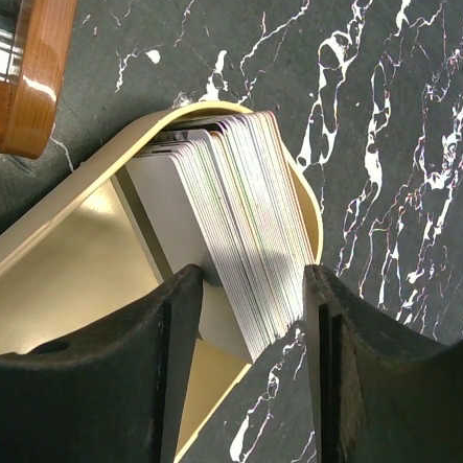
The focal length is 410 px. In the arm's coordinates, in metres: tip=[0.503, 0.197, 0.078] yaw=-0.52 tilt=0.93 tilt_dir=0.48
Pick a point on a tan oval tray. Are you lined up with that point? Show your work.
Tan oval tray: pixel (97, 253)
Where the gripper would land if it went straight down: (247, 269)
Error right in the picture ≈ -0.040 m
Error up in the picture ≈ 0.001 m
Picture right, in the arm's axes = (cos(yaw), sin(yaw)) = (cos(-0.52), sin(-0.52)) = (0.868, -0.497)
Picture up, in the arm's axes = (-sin(yaw), cos(yaw)) = (0.497, 0.868)
Move = error right × picture right + error up × picture up = -0.040 × (0.868, -0.497) + 0.001 × (0.497, 0.868) = (-0.034, 0.021) m
New position = tip + move = (0.503, 0.197) + (-0.034, 0.021) = (0.469, 0.218) m
Distance to move = √((-0.034)² + 0.021²) = 0.040 m
Lined up (within 0.02 m)? 0.040 ≥ 0.02, so no
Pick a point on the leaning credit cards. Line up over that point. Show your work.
Leaning credit cards: pixel (254, 201)
Where the gripper would land if it went straight down: (247, 269)
Error right in the picture ≈ 0.002 m
Error up in the picture ≈ 0.025 m
Picture right, in the arm's axes = (cos(yaw), sin(yaw)) = (cos(-0.52), sin(-0.52)) = (0.868, -0.497)
Picture up, in the arm's axes = (-sin(yaw), cos(yaw)) = (0.497, 0.868)
Move = error right × picture right + error up × picture up = 0.002 × (0.868, -0.497) + 0.025 × (0.497, 0.868) = (0.014, 0.021) m
New position = tip + move = (0.503, 0.197) + (0.014, 0.021) = (0.517, 0.218) m
Distance to move = √(0.014² + 0.021²) = 0.025 m
Lined up before the move (within 0.02 m)? 0.025 ≥ 0.02, so no
